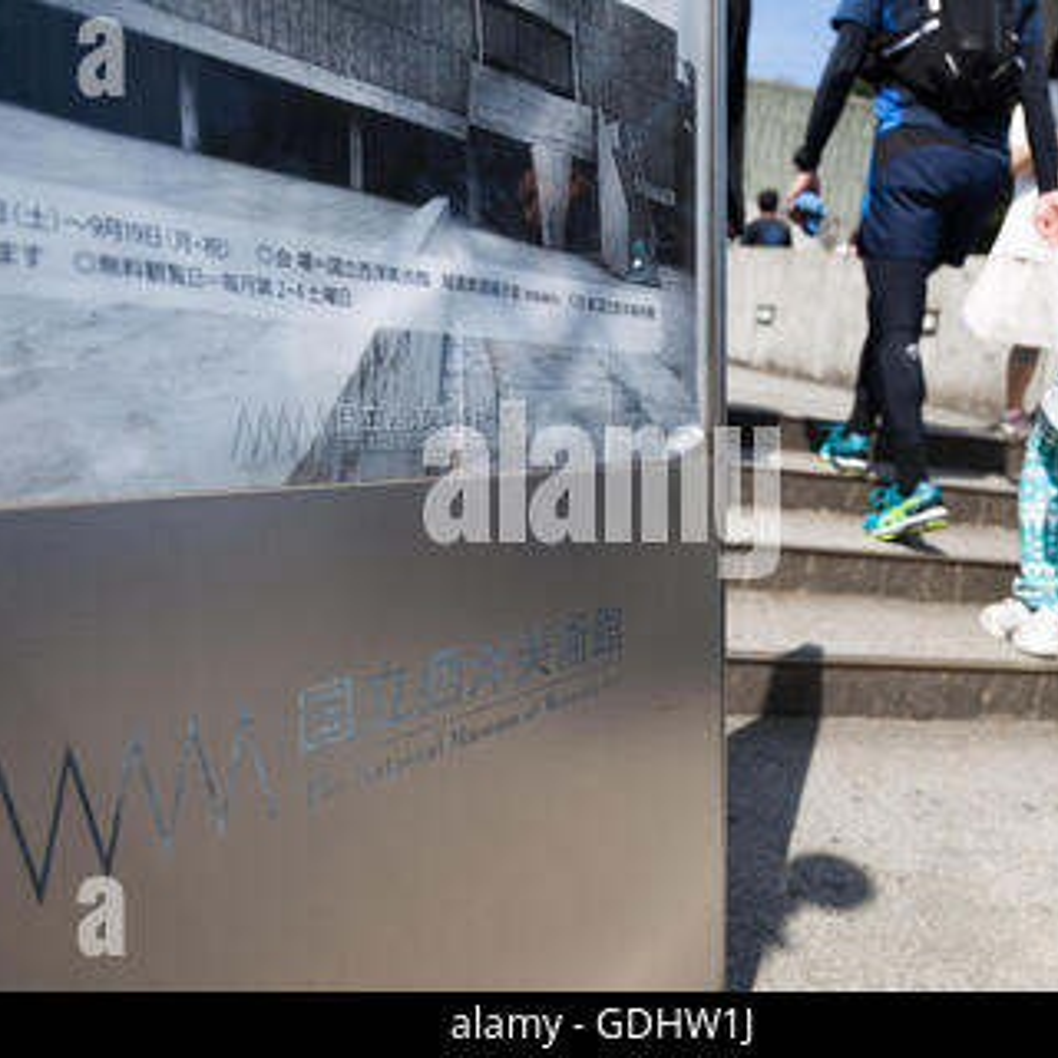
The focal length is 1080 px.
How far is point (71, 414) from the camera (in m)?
0.751
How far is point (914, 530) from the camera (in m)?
2.401
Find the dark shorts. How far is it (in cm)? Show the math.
Position in the image: (930, 200)
Edges: (857, 236), (1006, 163)
Span in the image = sqrt((1006 - 857)**2 + (236 - 163)**2) = 166 px
Real span ~ 33.6 cm
Distance from the camera = focal length * real span / span in the image = 1080 * 33.6 / 166 = 218.6 cm
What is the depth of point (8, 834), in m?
0.736
